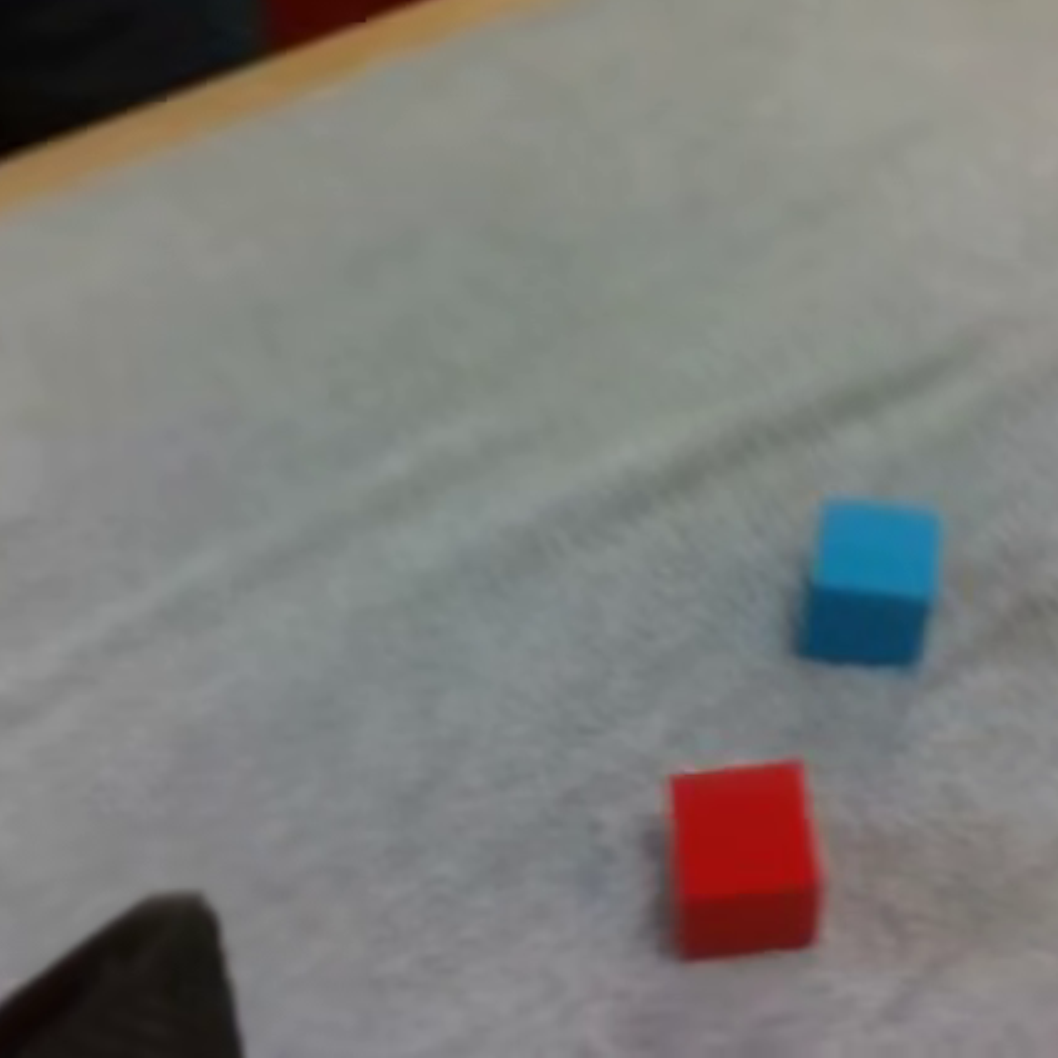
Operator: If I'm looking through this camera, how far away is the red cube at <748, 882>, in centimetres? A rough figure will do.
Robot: Approx. 39 cm.
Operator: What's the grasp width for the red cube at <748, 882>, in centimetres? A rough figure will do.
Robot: Approx. 4 cm.
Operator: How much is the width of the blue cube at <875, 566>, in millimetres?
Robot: Approx. 37 mm.
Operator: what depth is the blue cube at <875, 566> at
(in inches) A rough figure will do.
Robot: Approx. 18 in.
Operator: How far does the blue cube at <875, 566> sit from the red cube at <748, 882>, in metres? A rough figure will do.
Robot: Approx. 0.11 m.
